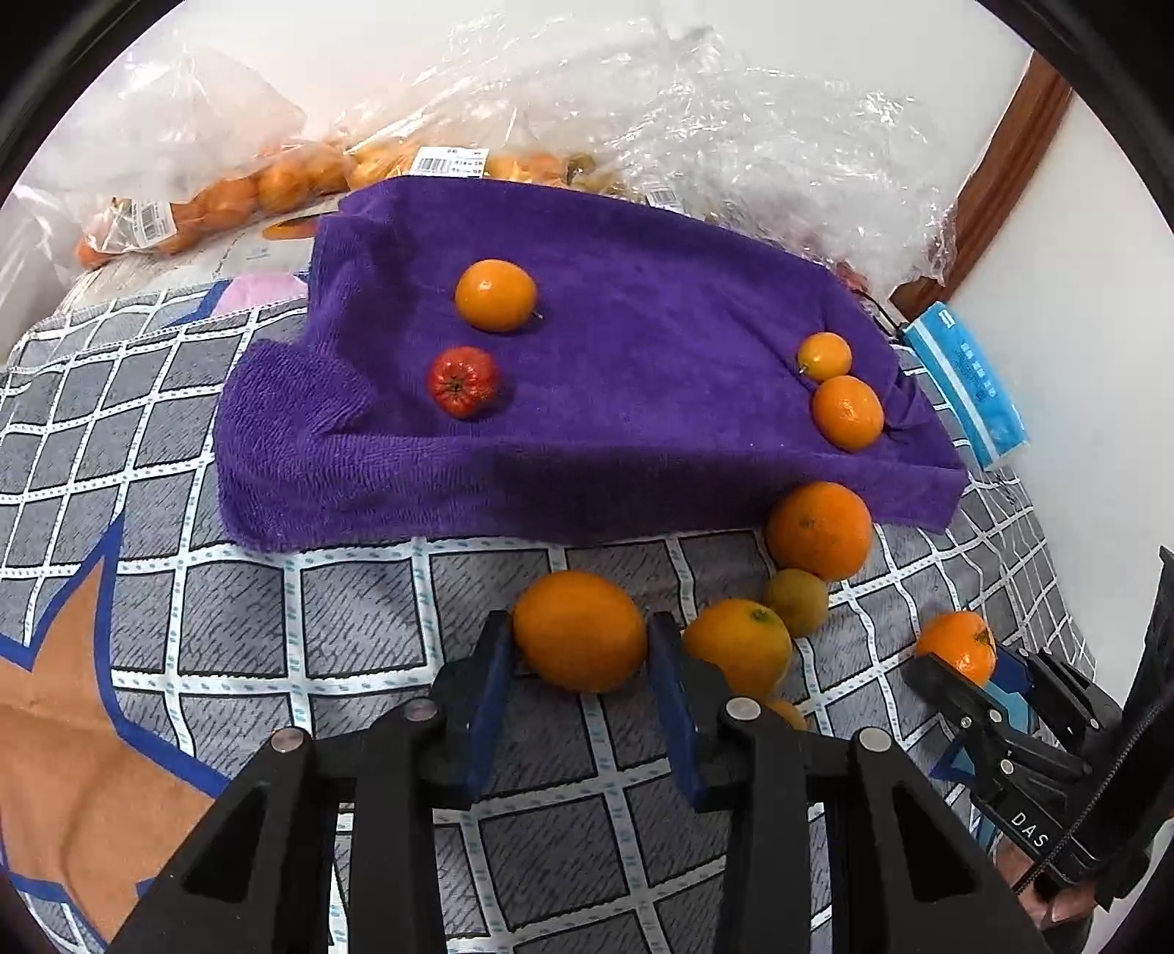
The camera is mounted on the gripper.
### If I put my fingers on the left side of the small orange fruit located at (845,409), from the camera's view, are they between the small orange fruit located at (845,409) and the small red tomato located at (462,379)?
Yes

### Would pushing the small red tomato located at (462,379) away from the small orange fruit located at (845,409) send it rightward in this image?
No

